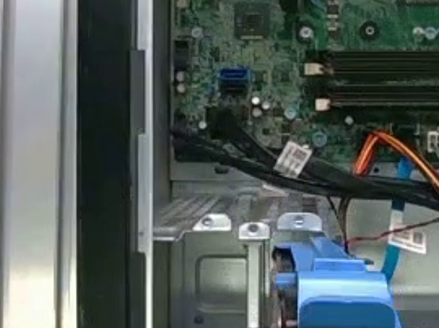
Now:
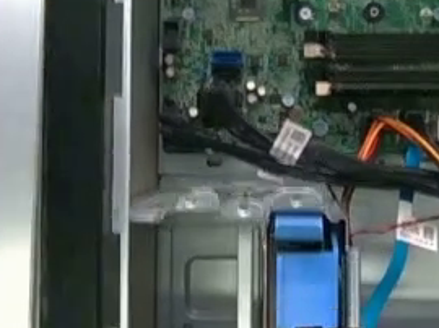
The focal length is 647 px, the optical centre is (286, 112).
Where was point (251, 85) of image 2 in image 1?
[256, 100]
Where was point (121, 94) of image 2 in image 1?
[144, 131]
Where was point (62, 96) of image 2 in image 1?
[93, 135]
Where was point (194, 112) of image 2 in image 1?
[203, 125]
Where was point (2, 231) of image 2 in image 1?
[29, 231]
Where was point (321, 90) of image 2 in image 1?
[320, 105]
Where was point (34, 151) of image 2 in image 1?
[55, 159]
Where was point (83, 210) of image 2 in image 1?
[113, 234]
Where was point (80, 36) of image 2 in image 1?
[108, 82]
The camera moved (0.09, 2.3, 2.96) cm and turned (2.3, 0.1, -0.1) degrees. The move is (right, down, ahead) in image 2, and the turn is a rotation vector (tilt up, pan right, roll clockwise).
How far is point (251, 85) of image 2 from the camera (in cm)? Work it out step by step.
In image 1: (256, 100)
Lens distortion: small
With the camera's turn undone = (256, 100) rotated by (-2.3, -0.1, 0.1) degrees = (255, 126)
Parallax in y = 126 - 85 = 41 px
Pixels from centre = 126 - 112 = 14 px
Depth = (focal length · move down - pixels from centre · move ahead) / parallax = (647 · 2.3 - 14 · 2.96) / 41 = (1488.1 - 41.44) / 41 = 1446.66 / 41 = 35.3 cm
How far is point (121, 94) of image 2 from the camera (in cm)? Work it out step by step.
In image 1: (144, 131)
Lens distortion: small
With the camera's turn undone = (144, 131) rotated by (-2.3, -0.1, 0.1) degrees = (142, 157)
Parallax in y = 157 - 94 = 63 px
Pixels from centre = 157 - 112 = 45 px
Depth = (focal length · move down - pixels from centre · move ahead) / parallax = (647 · 2.3 - 45 · 2.96) / 63 = (1488.1 - 133.2) / 63 = 1354.9 / 63 = 21.5 cm
